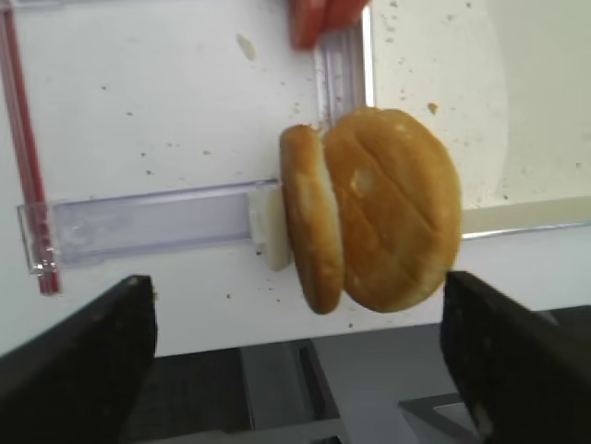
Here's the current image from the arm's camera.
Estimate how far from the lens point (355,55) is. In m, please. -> 0.244 metres
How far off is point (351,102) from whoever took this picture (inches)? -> 10.0 inches
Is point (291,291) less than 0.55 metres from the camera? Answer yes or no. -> yes
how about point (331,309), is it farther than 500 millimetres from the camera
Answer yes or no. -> no
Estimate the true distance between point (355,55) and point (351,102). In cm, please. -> 2.5 centimetres
